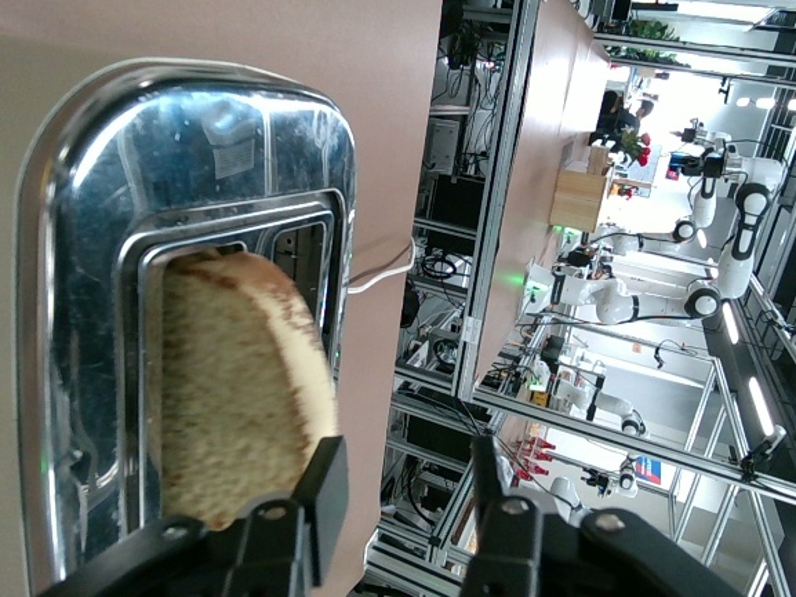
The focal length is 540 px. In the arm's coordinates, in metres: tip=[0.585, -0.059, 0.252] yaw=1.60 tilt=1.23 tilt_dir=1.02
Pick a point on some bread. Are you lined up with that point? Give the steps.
Bread: pixel (250, 407)
Spot straight below the gripper: (307, 424)
Offset right in the image ≈ -0.004 m
Offset up in the image ≈ 0.004 m
Image right, in the arm's axes = (cos(yaw), sin(yaw)) = (cos(1.60), sin(1.60)) = (-0.029, 1.000)
Image up, in the arm's axes = (-sin(yaw), cos(yaw)) = (-1.000, -0.029)
Move = offset right × image right + offset up × image up = -0.004 × (-0.029, 1.000) + 0.004 × (-1.000, -0.029) = (-0.004, -0.004) m
Goal = tip + move = (0.585, -0.059) + (-0.004, -0.004) = (0.581, -0.063) m
Distance to move = √((-0.004)² + (-0.004)²) = 0.006 m
Lined up (within 0.02 m)? 0.006 < 0.02, so yes
